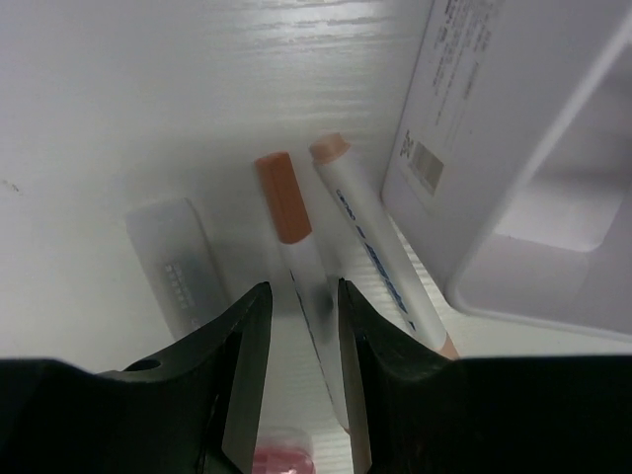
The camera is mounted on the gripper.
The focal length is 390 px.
- Tell me the distance from the camera to the tray wall seen at [464, 128]. (Unit: mm) A rough figure will do.
- 80 millimetres.
- In this picture, how far from the camera is point [365, 273]? (Unit: mm) A rough figure will do.
- 152 millimetres.
- how far apart the tray wall seen at [464, 128] and point [329, 415]
(Unit: mm) A rough figure will do.
- 142 millimetres.
- Along the viewing direction, how far away is point [494, 128]? (Unit: mm) A rough figure will do.
- 67 millimetres.
- Measure point [603, 454] to point [327, 335], straight line. (Unit: mm) A rough figure will do.
- 134 millimetres.
- What distance separates point [122, 154] from the camera? (Unit: mm) A rough figure will do.
- 132 millimetres.
- Depth of point [14, 324] from the viewer? (Unit: mm) A rough figure will do.
- 152 millimetres.
- Say how far point [365, 273] is from point [14, 324]. (Unit: mm) A rough figure will do.
- 140 millimetres.
